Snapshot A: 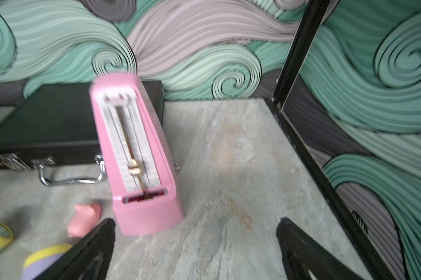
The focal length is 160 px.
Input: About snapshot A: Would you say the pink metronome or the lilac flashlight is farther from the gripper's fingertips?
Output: the lilac flashlight
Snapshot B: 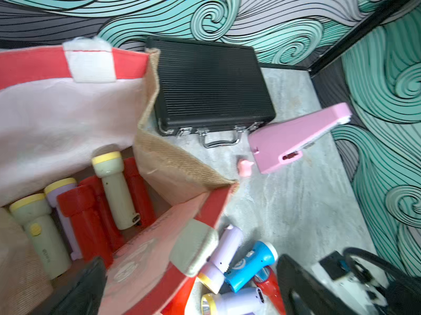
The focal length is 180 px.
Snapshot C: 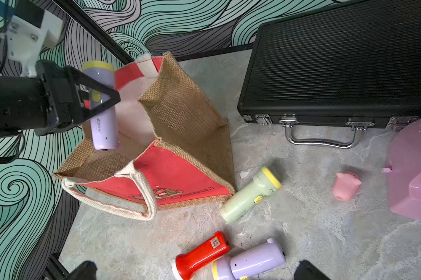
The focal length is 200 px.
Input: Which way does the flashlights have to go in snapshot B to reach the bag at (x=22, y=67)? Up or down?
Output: up
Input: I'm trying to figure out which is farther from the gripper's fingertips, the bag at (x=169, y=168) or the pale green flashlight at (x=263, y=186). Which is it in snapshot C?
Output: the pale green flashlight
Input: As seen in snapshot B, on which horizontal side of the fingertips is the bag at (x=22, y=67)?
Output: left
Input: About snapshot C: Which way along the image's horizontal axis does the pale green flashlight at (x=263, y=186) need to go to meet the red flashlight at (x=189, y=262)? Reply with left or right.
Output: left
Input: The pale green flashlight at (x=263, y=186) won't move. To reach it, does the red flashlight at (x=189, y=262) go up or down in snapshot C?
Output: up
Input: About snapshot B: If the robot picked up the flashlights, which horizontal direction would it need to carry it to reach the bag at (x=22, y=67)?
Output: left
